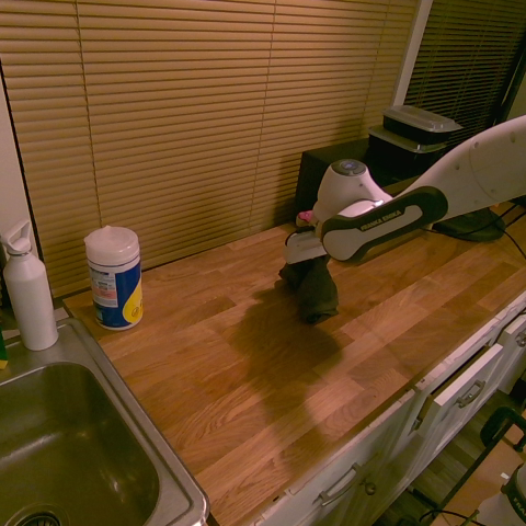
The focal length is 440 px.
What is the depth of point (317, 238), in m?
0.975
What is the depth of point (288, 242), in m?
0.971
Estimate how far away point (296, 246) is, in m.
0.967
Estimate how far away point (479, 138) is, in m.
0.632
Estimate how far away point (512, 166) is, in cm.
58.8
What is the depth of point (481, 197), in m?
0.646
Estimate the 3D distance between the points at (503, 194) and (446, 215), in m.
0.080
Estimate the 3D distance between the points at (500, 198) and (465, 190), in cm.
4.9
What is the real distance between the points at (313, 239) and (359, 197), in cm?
15.4
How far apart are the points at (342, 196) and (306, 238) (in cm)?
14.1
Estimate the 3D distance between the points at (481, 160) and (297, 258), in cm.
45.7
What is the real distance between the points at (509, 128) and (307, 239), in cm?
44.9
